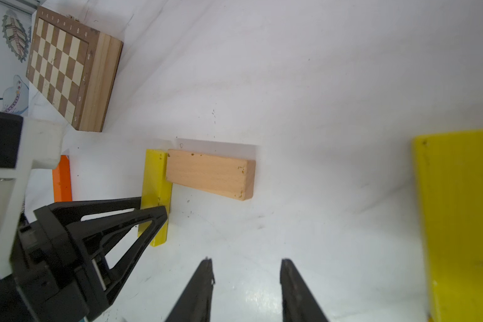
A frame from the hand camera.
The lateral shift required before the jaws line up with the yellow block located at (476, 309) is 10.3 centimeters right.
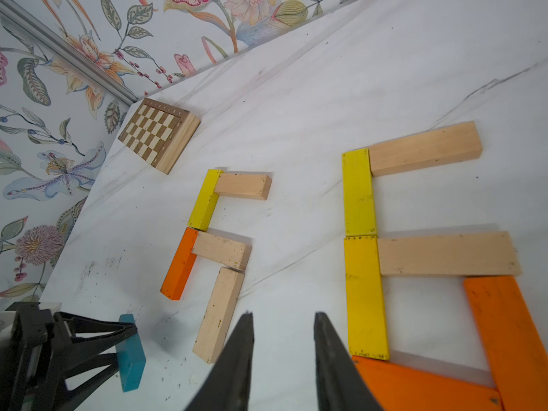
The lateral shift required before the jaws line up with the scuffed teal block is 16.4 centimeters left.
